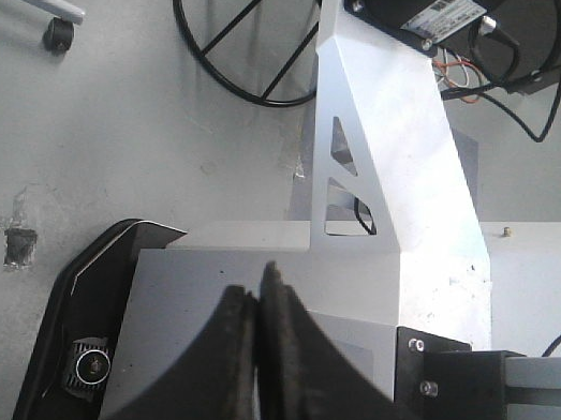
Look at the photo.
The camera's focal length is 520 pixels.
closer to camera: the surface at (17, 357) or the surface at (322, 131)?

The surface at (322, 131).

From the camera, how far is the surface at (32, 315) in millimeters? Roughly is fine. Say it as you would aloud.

Nine hundred eighteen millimetres.

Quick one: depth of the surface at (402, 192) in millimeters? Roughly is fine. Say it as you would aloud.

Four hundred seventy-five millimetres.

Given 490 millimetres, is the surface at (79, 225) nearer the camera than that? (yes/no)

No.

